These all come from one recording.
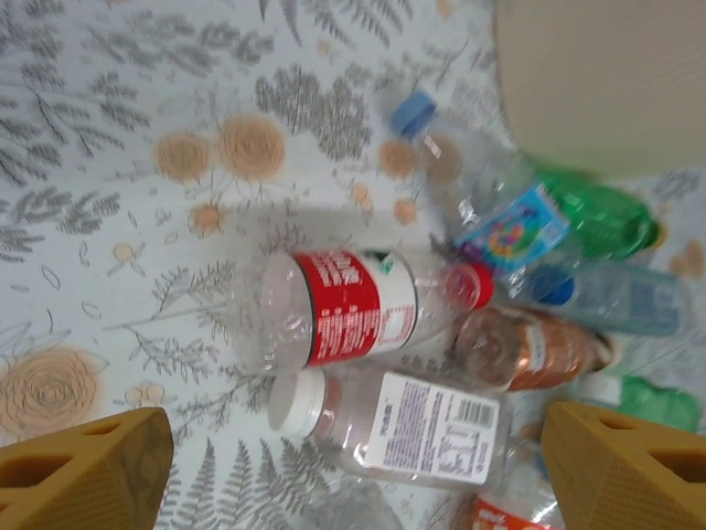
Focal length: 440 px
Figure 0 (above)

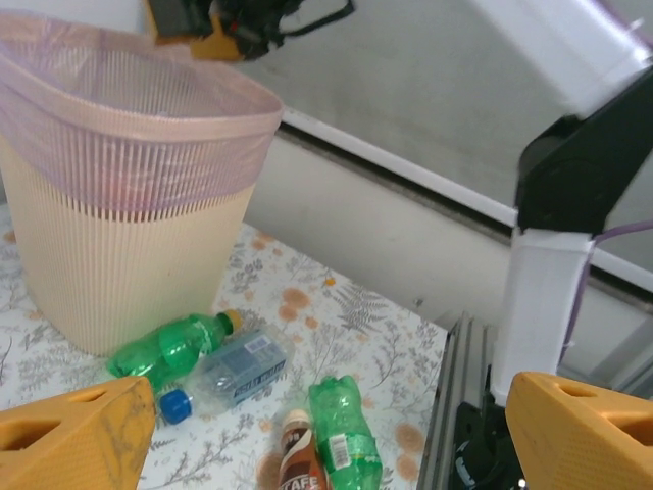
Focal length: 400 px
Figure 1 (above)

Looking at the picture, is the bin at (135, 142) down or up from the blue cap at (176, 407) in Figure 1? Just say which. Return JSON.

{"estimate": "up"}

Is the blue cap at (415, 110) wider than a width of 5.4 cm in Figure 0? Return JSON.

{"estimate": false}

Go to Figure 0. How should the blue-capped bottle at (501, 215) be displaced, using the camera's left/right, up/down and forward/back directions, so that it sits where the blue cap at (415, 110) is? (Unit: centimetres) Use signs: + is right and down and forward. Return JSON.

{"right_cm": -5.5, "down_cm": -7.2, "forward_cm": 0.9}

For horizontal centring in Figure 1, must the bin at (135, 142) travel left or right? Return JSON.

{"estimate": "right"}

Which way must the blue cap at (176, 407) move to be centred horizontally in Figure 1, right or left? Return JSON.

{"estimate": "right"}

